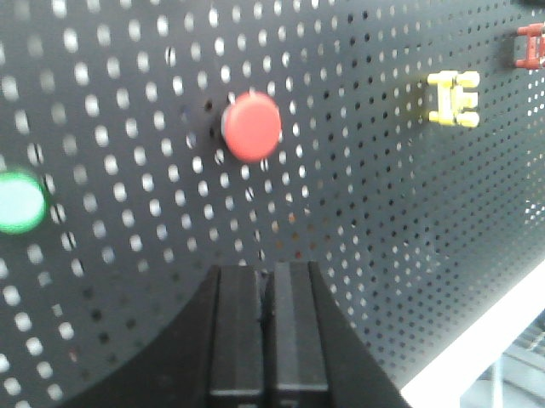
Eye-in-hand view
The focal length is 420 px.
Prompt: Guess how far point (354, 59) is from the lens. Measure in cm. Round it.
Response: 31

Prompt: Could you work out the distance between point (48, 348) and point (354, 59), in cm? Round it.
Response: 27

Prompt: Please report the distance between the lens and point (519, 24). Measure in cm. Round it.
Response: 45

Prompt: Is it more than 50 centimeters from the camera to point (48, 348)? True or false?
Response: false

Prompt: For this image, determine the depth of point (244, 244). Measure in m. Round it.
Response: 0.28

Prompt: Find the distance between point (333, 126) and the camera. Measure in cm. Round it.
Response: 31

